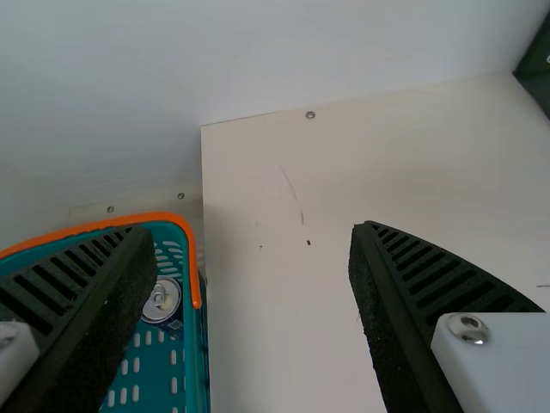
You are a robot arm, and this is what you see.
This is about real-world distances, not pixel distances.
Query: How far would I have to move to get from pixel [173, 217] to pixel [360, 261] in a straight line?
Result: 0.309 m
Query: From this vantage point, how far off is pixel [360, 261]?
Result: 0.107 m
Query: From this vantage point, how far off is pixel [285, 190]?
Result: 0.445 m
Query: Find the real distance, not the image one, between pixel [308, 77] and pixel [285, 190].
Result: 0.164 m
